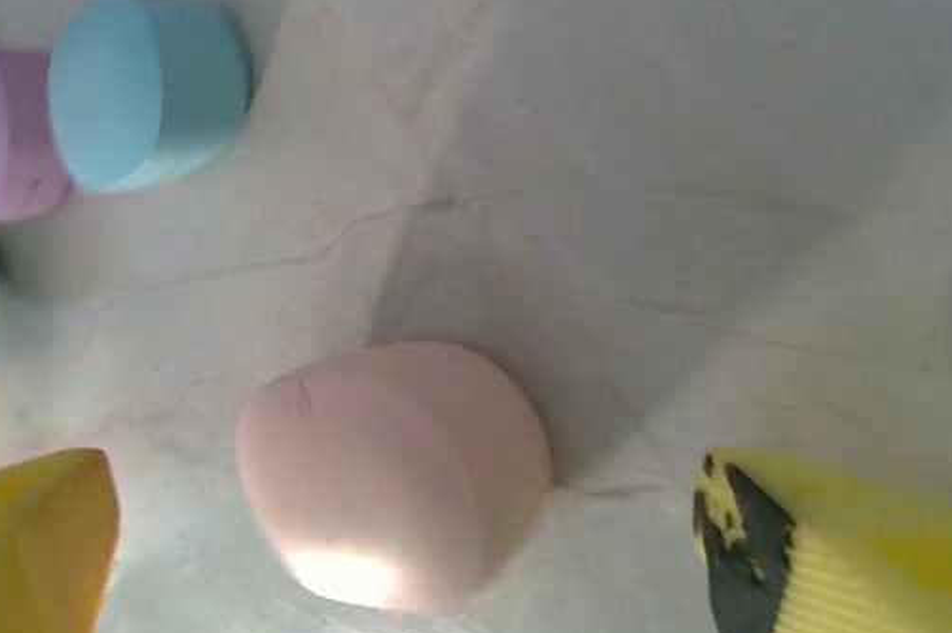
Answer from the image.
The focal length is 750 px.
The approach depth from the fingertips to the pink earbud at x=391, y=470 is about 12 mm.
